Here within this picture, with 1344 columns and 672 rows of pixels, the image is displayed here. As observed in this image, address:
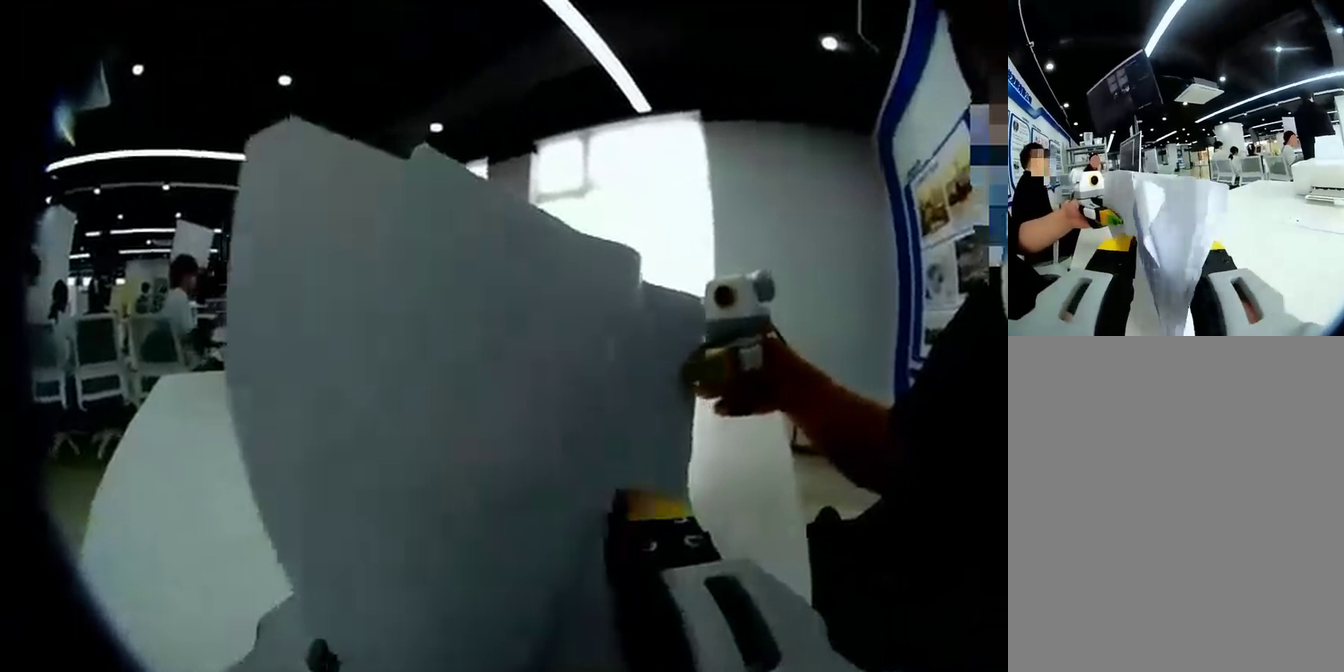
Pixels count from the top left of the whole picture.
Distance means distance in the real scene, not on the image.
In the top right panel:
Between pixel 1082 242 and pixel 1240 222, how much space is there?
500 millimetres

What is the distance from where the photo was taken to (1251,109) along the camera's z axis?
4693 mm

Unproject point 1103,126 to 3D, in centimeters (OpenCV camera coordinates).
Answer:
(-49.3, -28.5, 89.1)

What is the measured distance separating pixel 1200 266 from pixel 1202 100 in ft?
12.888

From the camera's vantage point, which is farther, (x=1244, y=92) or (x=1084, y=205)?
(x=1244, y=92)

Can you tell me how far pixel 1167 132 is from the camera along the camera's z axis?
5.410 metres

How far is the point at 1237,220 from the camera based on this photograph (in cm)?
43.7

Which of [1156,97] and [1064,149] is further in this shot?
[1064,149]

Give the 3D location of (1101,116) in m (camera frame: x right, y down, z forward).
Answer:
(-0.490, -0.353, 0.861)

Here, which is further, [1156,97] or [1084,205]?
[1156,97]

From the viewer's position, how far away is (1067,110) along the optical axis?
3.117m

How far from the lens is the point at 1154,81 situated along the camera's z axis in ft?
2.096

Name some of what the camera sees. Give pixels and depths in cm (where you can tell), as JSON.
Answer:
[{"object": "hanging screen", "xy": [1123, 91], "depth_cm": 72.2}, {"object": "papers", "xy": [1170, 231]}]

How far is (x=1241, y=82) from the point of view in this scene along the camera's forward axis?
9.992 ft

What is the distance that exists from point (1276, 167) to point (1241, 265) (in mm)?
2494

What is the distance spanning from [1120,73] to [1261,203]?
98.4 centimetres

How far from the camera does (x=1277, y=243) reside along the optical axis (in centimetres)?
25.4

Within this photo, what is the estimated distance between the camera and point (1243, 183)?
2.571 m
